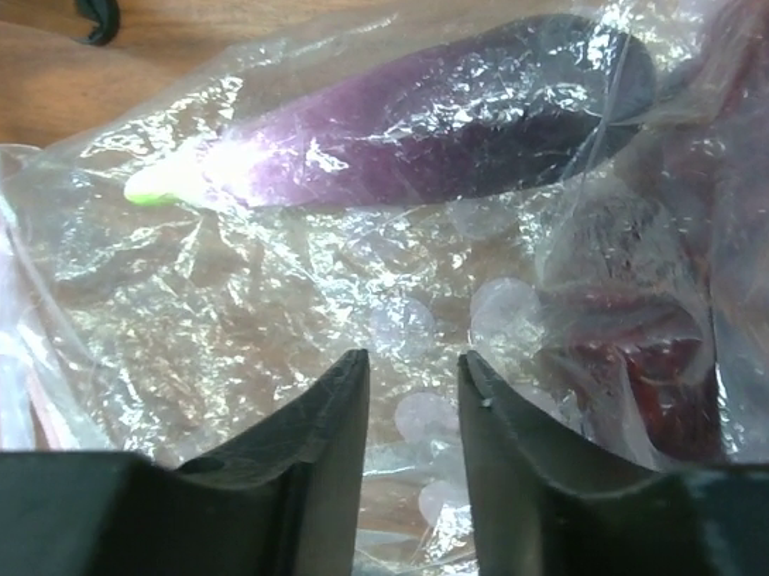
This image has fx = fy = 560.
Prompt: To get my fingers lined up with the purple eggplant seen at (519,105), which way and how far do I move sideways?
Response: 28 mm right

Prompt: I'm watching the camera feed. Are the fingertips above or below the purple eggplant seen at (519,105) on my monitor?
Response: below

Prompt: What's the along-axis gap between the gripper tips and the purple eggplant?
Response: 45 mm

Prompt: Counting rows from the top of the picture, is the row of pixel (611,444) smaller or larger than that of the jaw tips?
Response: larger

